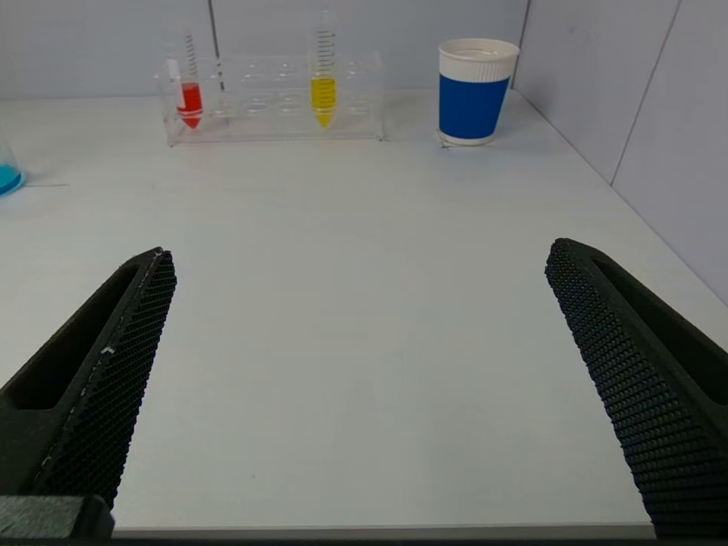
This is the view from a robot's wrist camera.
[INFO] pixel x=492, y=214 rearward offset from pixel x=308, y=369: 6 in
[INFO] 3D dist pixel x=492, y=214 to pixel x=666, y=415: 14 in
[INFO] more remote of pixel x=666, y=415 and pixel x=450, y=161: pixel x=450, y=161
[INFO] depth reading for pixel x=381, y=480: 9 in
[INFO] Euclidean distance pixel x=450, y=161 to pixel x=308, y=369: 12 in
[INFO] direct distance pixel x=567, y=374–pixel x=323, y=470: 6 in
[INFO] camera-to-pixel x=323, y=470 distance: 9 in
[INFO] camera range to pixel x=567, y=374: 11 in
